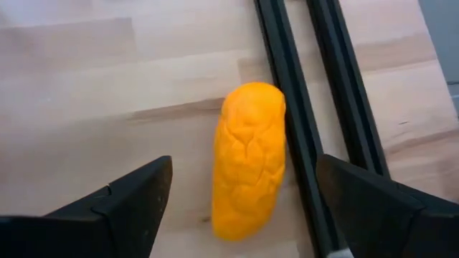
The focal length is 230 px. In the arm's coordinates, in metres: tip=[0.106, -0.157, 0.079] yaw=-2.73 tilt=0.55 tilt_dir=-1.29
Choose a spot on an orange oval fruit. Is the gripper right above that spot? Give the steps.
Orange oval fruit: pixel (248, 159)
Where the gripper would land: (237, 168)
Gap right in the picture ~ 0.007 m
Gap up in the picture ~ 0.006 m
Picture right, in the arm's axes = (cos(yaw), sin(yaw)) = (cos(-2.73), sin(-2.73)) = (-0.916, -0.400)
Picture up, in the arm's axes = (-sin(yaw), cos(yaw)) = (0.400, -0.916)
Move = gap right * picture right + gap up * picture up = 0.007 * (-0.916, -0.400) + 0.006 * (0.400, -0.916) = (-0.004, -0.008) m
Target = tip + move = (0.106, -0.157) + (-0.004, -0.008) = (0.102, -0.165) m
Distance to move = sqrt((-0.004)**2 + (-0.008)**2) = 0.009 m
Lined up (within 0.02 m)? 0.009 < 0.02, so yes
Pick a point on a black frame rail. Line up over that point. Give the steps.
Black frame rail: pixel (291, 122)
Where the gripper would land: (237, 168)
Gap right in the picture ~ 0.050 m
Gap up in the picture ~ 0.039 m
Picture right, in the arm's axes = (cos(yaw), sin(yaw)) = (cos(-2.73), sin(-2.73)) = (-0.916, -0.400)
Picture up, in the arm's axes = (-sin(yaw), cos(yaw)) = (0.400, -0.916)
Move = gap right * picture right + gap up * picture up = 0.050 * (-0.916, -0.400) + 0.039 * (0.400, -0.916) = (-0.030, -0.056) m
Target = tip + move = (0.106, -0.157) + (-0.030, -0.056) = (0.076, -0.213) m
Distance to move = sqrt((-0.030)**2 + (-0.056)**2) = 0.064 m
Lined up already (within 0.02 m)? 0.064 >= 0.02, so no
